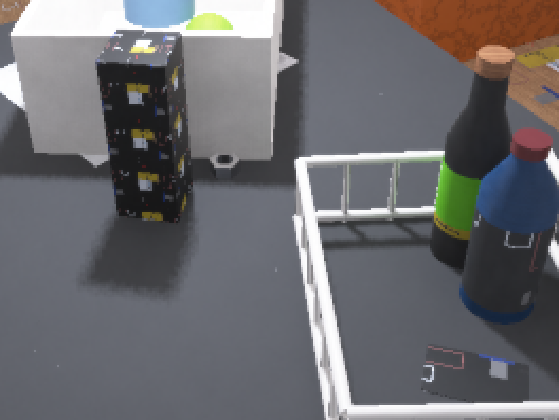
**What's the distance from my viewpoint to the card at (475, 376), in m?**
0.77

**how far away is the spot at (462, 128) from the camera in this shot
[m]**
0.78

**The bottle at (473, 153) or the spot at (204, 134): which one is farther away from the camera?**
spot at (204, 134)

